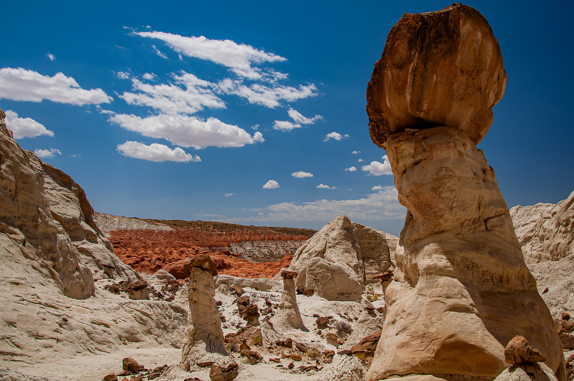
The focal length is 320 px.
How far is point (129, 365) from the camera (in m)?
5.438
